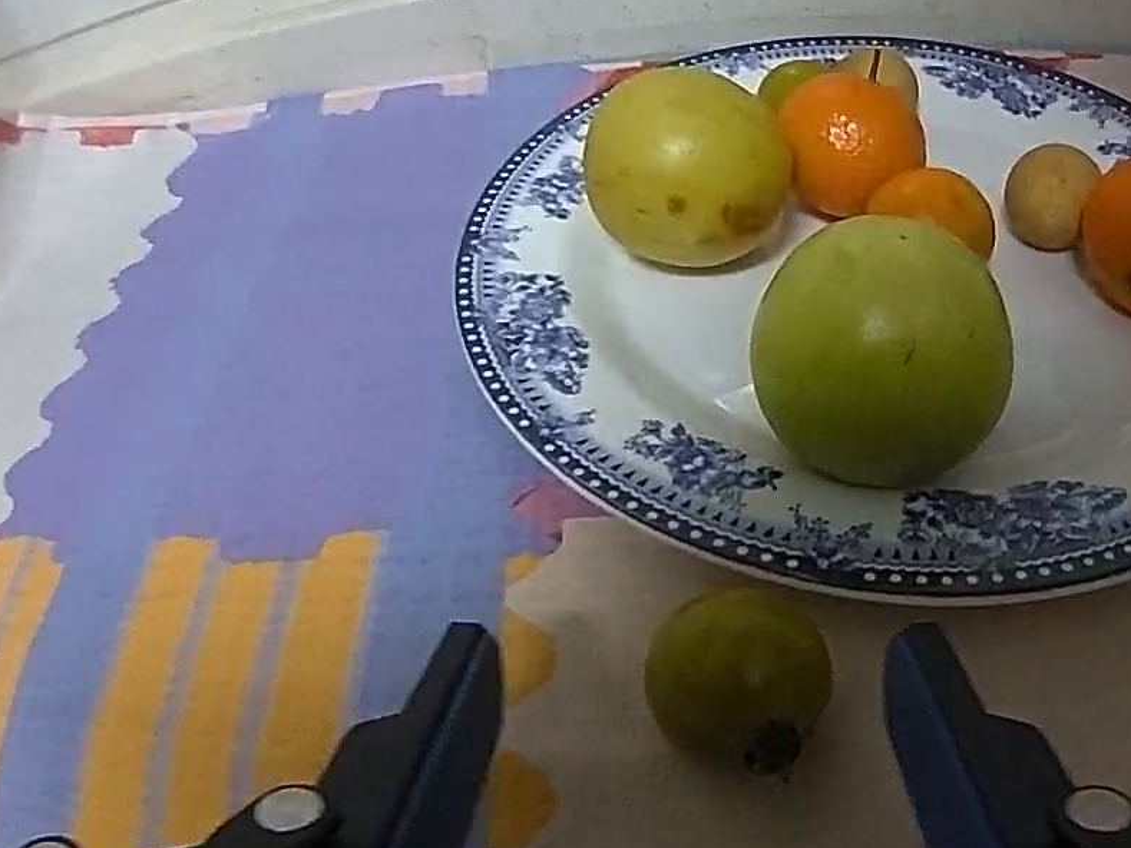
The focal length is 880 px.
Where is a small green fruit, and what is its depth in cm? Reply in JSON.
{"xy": [737, 675], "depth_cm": 12.2}
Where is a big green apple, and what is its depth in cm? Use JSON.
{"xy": [880, 350], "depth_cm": 14.5}
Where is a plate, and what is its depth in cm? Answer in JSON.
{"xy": [546, 302], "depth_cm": 20.1}
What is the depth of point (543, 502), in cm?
17.4
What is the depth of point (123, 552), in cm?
16.9
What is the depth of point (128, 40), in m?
0.27
